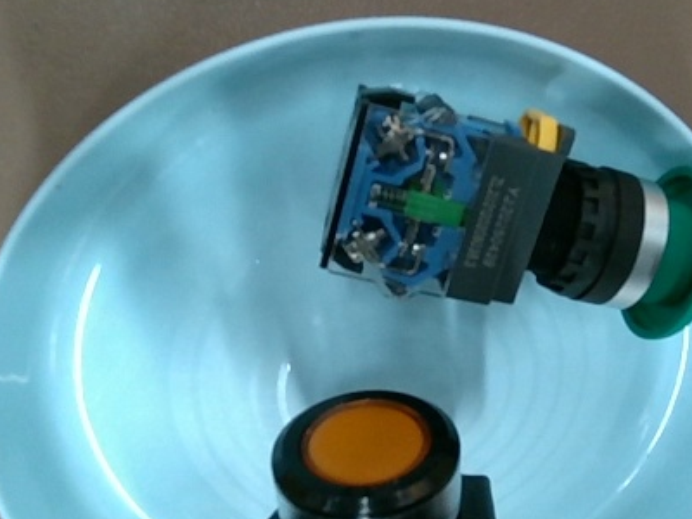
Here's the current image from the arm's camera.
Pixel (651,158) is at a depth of fourteen centimetres.
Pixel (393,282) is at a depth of thirteen centimetres.
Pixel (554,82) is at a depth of thirteen centimetres.
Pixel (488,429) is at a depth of eighteen centimetres.
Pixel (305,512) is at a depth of twelve centimetres.
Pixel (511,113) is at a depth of fourteen centimetres.
